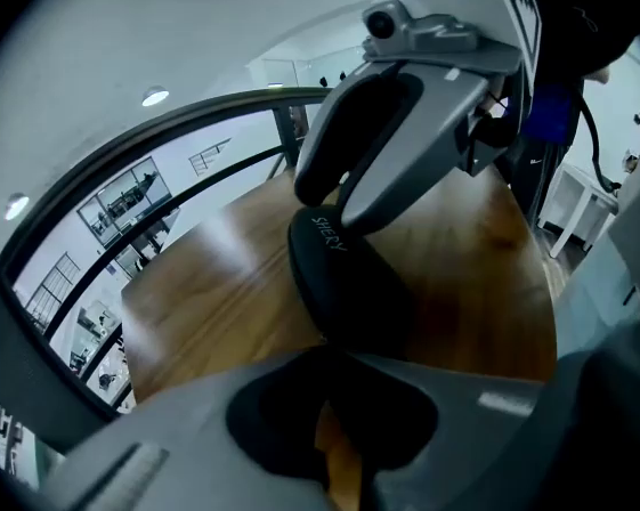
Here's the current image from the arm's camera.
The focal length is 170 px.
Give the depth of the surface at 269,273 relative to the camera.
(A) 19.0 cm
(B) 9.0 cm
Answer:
(A) 19.0 cm
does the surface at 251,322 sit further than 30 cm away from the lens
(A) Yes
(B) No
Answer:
(B) No
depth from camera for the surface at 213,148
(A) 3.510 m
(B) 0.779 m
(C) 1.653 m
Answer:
(A) 3.510 m
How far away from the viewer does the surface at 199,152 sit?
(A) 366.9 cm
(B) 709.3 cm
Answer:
(A) 366.9 cm
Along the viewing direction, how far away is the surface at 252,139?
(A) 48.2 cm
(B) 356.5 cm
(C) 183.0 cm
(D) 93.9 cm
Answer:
(C) 183.0 cm
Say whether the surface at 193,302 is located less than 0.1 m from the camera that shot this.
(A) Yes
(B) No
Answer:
(B) No
